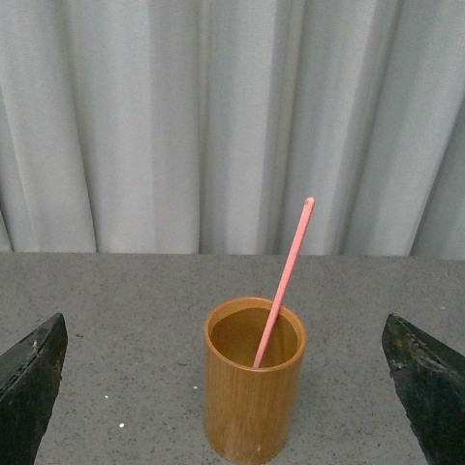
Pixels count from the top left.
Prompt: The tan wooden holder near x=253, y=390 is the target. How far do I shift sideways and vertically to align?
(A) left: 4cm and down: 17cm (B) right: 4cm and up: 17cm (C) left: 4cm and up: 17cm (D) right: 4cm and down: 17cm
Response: (D)

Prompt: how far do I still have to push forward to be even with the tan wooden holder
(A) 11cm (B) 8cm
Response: (A)

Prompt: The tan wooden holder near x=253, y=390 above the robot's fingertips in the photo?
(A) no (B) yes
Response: (A)

